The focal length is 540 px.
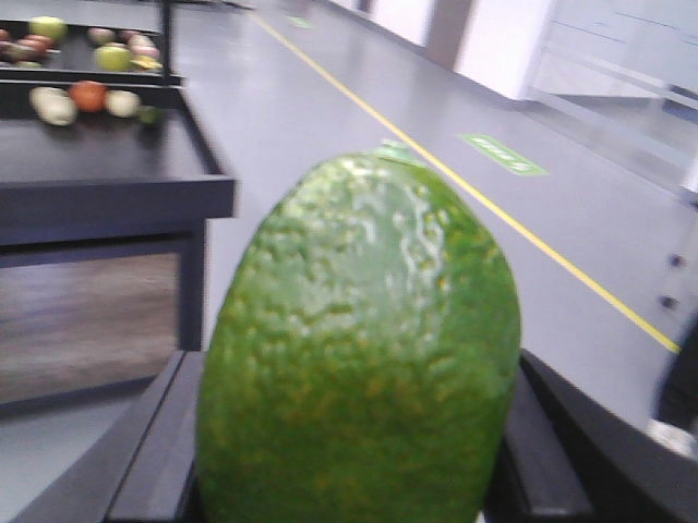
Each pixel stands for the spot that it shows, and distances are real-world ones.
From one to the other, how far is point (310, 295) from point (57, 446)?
1566mm

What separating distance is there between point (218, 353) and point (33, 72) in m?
1.892

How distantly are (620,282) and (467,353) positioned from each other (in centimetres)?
298.8

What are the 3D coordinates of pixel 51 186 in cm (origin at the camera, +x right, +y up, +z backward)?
(-57.2, 11.0, -105.4)

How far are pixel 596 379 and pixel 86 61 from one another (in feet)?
7.316

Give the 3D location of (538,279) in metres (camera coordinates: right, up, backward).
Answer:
(0.936, -0.176, -2.644)

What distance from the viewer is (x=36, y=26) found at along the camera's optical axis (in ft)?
6.723

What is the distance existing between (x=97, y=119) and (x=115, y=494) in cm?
170.2

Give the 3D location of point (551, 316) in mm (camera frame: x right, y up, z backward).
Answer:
(902, -322, -2386)

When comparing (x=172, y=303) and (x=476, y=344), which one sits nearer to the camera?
(x=476, y=344)

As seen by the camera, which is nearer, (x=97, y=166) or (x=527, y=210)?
(x=97, y=166)

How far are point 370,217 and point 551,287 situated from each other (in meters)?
2.702

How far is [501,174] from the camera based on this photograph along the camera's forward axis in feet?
12.595

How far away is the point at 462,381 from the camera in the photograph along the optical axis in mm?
82

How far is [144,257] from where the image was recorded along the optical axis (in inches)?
50.77

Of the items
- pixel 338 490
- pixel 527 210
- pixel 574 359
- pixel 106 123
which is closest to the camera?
pixel 338 490

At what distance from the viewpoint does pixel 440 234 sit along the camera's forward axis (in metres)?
0.091

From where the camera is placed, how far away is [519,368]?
0.099 m

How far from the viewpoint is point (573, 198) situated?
3.657m

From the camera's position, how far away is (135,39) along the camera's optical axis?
7.039ft

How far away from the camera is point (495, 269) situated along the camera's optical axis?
96 millimetres

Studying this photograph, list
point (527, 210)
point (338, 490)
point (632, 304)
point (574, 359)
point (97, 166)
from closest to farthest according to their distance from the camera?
point (338, 490)
point (97, 166)
point (574, 359)
point (632, 304)
point (527, 210)
